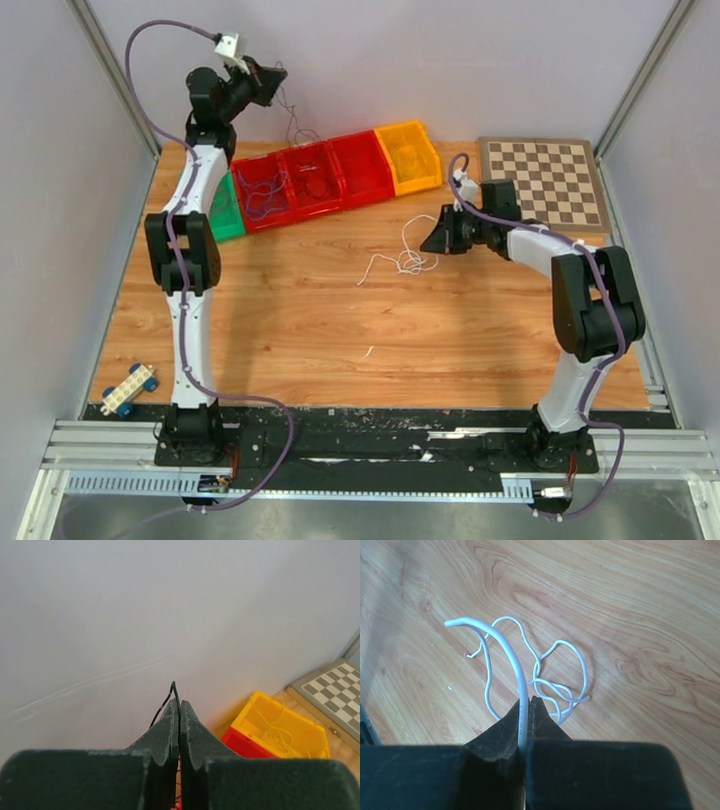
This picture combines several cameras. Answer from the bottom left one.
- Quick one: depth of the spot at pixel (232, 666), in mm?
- around 366 mm
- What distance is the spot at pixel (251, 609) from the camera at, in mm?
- around 299 mm
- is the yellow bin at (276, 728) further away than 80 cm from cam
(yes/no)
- no
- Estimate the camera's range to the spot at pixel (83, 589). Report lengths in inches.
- around 6.3 in
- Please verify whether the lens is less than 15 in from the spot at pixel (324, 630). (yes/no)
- no
